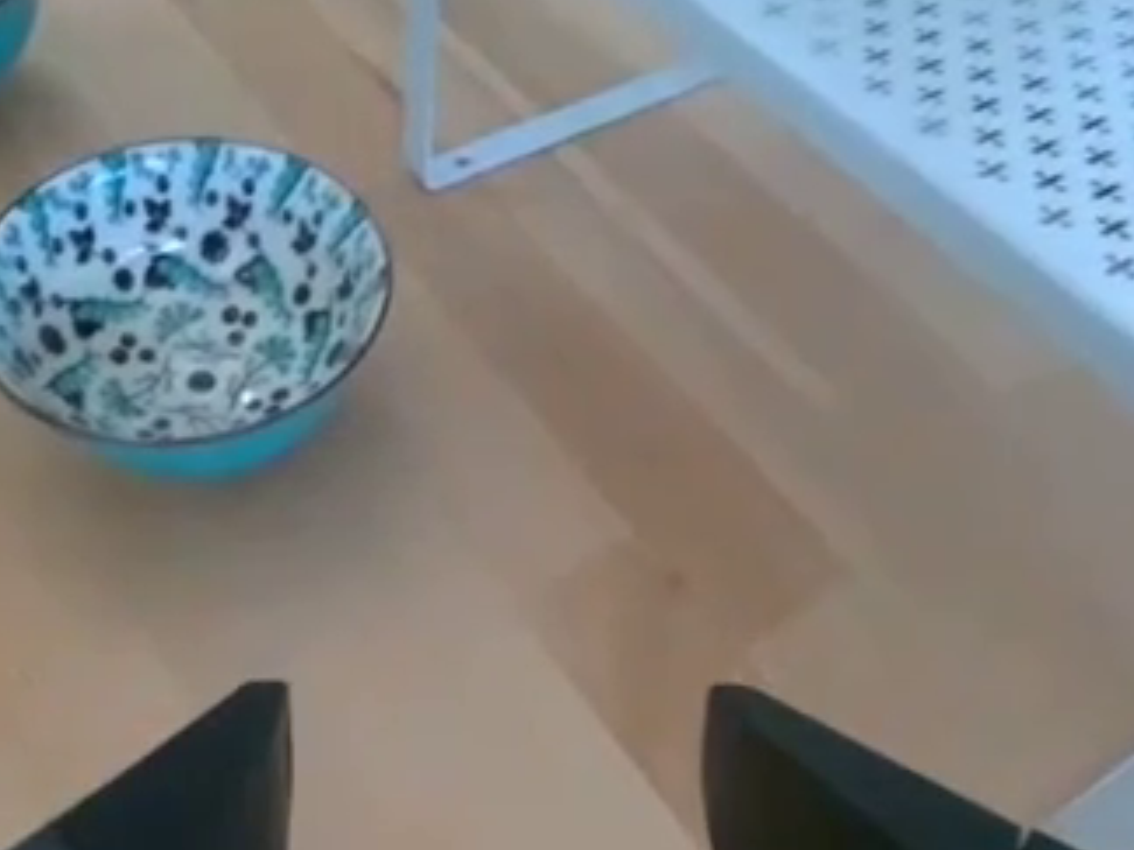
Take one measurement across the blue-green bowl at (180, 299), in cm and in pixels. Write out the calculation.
Real size: about 10.7 cm
Edge pixels: (84, 439), (267, 149)
Apparent size = sqrt((267 - 84)^2 + (439 - 149)^2) = 343 px
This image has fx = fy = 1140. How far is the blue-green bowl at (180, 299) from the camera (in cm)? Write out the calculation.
Distance from the camera = focal length * real size / apparent size = 1140 * 10.7 / 343 = 35.6 cm
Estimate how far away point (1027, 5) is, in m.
0.296
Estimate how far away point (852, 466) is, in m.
0.381
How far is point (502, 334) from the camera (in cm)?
41.9
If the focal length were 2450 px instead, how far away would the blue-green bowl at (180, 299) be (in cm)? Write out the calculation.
Distance from the camera = focal length * real size / apparent size = 2450 * 10.7 / 343 = 76.4 cm
